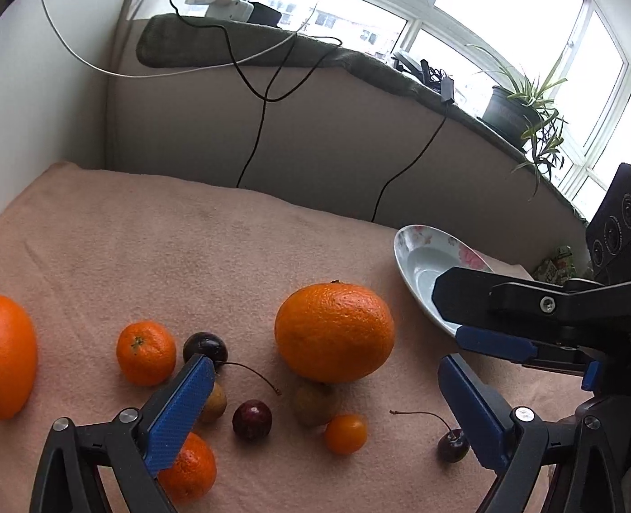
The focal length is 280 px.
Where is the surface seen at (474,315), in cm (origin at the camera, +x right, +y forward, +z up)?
(5.2, 7.8, -1.9)

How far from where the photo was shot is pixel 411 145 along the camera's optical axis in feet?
1.398

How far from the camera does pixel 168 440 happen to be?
0.063 m

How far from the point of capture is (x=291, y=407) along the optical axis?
0.493ft

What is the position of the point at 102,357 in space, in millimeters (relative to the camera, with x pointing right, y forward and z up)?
(-134, 126, -59)

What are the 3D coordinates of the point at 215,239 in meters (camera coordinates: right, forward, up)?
(-0.088, 0.232, 0.016)

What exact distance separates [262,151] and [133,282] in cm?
29.9

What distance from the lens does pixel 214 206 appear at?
26.4 cm

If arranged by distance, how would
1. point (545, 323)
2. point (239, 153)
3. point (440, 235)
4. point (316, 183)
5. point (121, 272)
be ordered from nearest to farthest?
point (545, 323), point (121, 272), point (440, 235), point (239, 153), point (316, 183)

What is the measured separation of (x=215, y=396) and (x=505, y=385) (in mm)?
273

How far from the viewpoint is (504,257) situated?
66.3cm

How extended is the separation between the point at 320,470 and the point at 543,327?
0.136 m

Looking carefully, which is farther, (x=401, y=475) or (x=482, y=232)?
(x=482, y=232)

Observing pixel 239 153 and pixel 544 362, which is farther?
pixel 239 153

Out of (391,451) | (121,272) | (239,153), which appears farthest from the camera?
(239,153)

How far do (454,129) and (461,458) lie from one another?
48.3cm

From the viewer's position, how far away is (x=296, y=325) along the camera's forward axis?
0.145 meters

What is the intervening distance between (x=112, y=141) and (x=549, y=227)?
1.071 metres

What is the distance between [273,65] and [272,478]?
44.3 cm

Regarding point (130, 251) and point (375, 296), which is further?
point (130, 251)

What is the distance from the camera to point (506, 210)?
54.5 cm

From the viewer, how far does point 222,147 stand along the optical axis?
39.2 cm

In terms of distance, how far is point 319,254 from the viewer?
268mm
